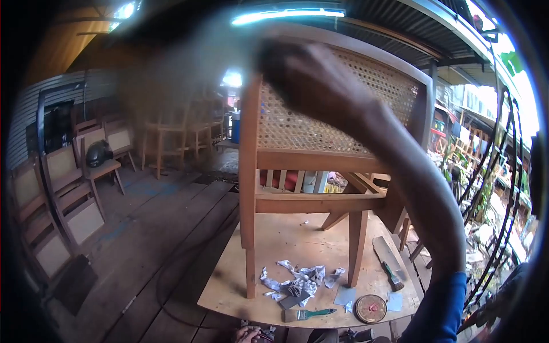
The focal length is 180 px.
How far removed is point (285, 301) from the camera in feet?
1.86

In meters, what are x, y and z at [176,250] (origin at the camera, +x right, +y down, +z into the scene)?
(-0.727, 0.551, 1.054)

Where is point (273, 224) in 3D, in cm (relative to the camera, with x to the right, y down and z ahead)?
(-1.0, 30.0, 104.7)

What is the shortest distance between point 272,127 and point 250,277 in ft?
1.73

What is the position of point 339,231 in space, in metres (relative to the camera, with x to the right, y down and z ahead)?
(0.405, 0.356, 1.018)

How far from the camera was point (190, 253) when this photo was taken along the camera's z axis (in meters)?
1.07

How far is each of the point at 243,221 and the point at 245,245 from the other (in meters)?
0.07

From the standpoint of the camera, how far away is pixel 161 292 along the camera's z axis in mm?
746

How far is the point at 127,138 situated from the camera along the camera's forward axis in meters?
1.95

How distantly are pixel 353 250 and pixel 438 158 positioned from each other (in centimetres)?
455.9

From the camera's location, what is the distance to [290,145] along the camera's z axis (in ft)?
1.26

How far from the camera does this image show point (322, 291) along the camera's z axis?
615 millimetres

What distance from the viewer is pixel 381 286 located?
602 millimetres

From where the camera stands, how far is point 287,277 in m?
0.69

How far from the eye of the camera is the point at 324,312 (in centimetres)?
51.1

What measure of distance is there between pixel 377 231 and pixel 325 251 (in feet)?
1.46

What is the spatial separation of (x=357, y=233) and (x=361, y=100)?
64.5 centimetres
